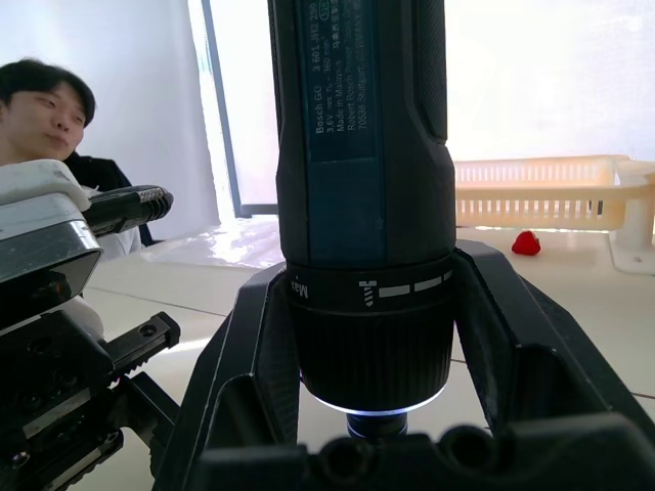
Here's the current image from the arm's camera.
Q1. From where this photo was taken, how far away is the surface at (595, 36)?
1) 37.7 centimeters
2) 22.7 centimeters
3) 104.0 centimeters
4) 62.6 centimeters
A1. 4) 62.6 centimeters

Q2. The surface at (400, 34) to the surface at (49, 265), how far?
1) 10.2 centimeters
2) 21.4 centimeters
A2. 1) 10.2 centimeters

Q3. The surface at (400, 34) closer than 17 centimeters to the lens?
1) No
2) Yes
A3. 2) Yes

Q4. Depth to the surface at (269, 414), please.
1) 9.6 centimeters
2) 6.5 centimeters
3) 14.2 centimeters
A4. 2) 6.5 centimeters

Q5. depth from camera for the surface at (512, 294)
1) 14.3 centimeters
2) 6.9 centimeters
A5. 2) 6.9 centimeters

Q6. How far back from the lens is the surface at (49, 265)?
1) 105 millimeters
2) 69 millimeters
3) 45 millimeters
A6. 1) 105 millimeters

